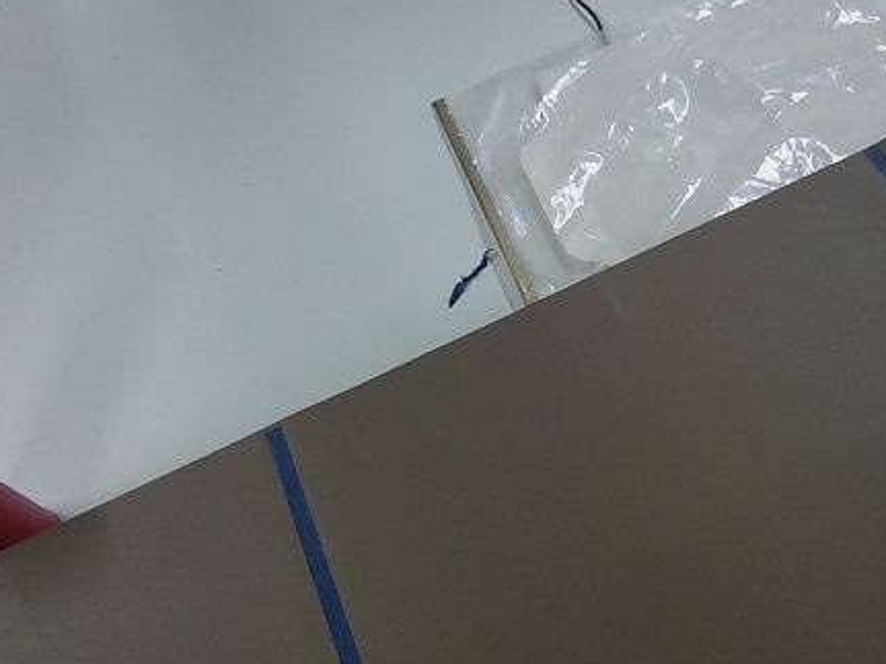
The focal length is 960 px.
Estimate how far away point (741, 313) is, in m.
0.56
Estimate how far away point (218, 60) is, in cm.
87.7
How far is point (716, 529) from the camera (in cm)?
49.6
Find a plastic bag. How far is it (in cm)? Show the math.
Position in the image: (597, 151)
Edge pixels: (480, 203), (883, 22)
Size in pixels = √((883 - 480)² + (203 - 22)²) = 442 px
Real size ≈ 37.1 cm
Depth = focal length × real size / size in pixels = 960 × 37.1 / 442 = 80.6 cm
